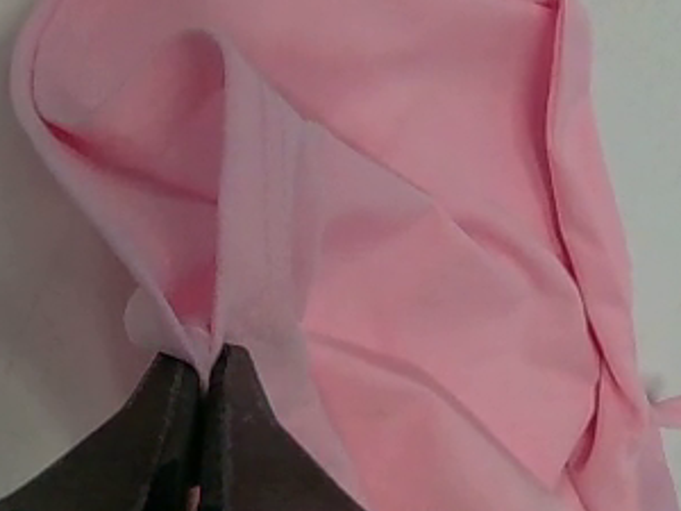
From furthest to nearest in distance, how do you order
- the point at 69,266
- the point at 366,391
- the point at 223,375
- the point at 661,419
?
the point at 661,419 > the point at 366,391 > the point at 69,266 > the point at 223,375

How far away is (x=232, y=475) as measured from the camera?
8.8 cm

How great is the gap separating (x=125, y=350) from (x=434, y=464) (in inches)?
6.08

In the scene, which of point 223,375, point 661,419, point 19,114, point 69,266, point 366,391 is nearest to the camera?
point 223,375

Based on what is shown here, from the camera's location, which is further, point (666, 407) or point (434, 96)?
point (666, 407)

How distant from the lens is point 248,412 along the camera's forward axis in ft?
0.356

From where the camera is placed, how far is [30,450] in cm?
33.1

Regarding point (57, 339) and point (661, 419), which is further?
point (661, 419)

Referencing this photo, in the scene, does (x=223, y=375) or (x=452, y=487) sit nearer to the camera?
(x=223, y=375)

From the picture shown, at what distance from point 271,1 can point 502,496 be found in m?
0.251

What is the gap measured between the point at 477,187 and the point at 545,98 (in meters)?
0.051

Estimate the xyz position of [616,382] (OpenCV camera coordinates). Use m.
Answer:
(0.142, 0.066, 0.478)

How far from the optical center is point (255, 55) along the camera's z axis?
1.128 feet

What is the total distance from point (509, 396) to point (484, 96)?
14.6cm

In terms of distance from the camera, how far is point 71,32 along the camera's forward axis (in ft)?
1.000

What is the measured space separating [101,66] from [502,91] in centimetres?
19.4

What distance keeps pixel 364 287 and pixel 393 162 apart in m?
0.056

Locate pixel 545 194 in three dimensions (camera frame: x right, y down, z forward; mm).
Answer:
(99, -30, 447)

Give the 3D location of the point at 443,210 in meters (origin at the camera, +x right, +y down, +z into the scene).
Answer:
(0.046, -0.020, 0.410)

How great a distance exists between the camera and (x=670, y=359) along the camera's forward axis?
53.3 centimetres

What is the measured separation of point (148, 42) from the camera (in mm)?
319

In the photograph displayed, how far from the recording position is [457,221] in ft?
1.366

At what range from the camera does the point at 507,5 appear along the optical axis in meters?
0.397
